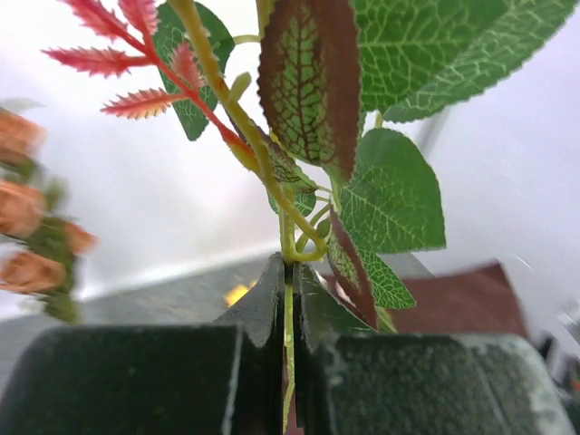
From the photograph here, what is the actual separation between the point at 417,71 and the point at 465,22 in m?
0.012

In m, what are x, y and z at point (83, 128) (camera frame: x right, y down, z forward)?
(-0.312, -0.135, 0.518)

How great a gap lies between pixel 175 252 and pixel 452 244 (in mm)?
691

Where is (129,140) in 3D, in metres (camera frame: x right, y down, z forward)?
(-0.265, -0.125, 0.563)

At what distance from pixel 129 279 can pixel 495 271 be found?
0.824 meters

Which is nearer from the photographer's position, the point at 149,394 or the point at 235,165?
the point at 149,394

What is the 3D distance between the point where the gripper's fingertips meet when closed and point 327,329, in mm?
73

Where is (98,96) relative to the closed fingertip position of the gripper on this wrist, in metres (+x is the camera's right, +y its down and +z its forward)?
(-0.280, -0.194, 0.353)

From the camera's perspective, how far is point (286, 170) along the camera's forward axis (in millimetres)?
104

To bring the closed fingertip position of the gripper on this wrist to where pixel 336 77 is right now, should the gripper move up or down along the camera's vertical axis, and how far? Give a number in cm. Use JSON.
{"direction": "up", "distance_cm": 4.8}

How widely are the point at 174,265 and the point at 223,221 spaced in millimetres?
145

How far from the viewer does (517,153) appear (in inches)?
29.71

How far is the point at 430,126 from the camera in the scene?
907mm

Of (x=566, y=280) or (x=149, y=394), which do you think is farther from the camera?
(x=566, y=280)

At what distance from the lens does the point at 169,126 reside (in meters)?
0.582

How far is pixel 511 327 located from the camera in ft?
2.557

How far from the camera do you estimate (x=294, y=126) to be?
85 millimetres

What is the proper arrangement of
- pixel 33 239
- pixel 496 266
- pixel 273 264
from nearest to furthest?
pixel 273 264 → pixel 33 239 → pixel 496 266

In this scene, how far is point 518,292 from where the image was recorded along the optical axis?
2.634ft

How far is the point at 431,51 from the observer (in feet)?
0.235

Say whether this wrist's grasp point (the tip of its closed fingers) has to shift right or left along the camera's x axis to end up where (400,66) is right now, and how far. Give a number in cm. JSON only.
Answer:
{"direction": "right", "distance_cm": 2.4}

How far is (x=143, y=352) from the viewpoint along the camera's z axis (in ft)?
0.108

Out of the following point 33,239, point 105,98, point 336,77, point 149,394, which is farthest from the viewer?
point 105,98

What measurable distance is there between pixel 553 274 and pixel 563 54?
432 millimetres

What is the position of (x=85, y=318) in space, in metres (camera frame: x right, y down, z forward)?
(-0.391, 0.185, 0.655)

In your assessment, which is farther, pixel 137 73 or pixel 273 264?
pixel 137 73

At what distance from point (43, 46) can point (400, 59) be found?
0.527 meters
